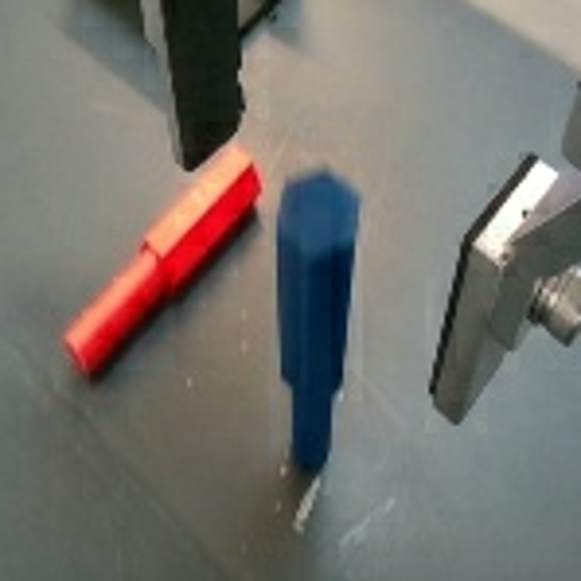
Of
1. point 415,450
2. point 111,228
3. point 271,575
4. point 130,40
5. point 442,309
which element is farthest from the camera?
point 130,40

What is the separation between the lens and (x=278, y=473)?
0.229 meters

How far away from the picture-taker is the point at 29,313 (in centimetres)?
26.5

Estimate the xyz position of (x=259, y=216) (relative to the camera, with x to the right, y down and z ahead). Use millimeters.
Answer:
(-15, -25, 289)

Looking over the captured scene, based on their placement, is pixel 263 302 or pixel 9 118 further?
pixel 9 118

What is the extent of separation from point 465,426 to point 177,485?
11.4cm

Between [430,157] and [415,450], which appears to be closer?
[415,450]

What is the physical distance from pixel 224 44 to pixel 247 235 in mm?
128

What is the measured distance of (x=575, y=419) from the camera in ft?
0.783

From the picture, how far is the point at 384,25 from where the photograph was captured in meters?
0.354

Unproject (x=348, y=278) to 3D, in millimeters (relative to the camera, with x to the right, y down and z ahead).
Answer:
(15, -2, 161)

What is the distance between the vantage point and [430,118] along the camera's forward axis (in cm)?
31.9

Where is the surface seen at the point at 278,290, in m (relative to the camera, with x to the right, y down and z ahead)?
(-0.003, 0.000, 0.168)

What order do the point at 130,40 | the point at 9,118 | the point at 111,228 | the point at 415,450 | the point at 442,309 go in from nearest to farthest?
the point at 415,450 < the point at 442,309 < the point at 111,228 < the point at 9,118 < the point at 130,40

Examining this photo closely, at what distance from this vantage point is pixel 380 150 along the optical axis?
0.309 meters

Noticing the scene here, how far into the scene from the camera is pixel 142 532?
7.81 inches

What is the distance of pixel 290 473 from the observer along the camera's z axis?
0.229m

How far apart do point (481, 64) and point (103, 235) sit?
8.28 inches

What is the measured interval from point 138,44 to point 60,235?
0.350ft

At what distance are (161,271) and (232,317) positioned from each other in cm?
3.3

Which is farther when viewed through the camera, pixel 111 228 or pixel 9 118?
pixel 9 118

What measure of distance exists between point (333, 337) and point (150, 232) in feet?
0.373

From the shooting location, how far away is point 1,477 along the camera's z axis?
0.610 feet
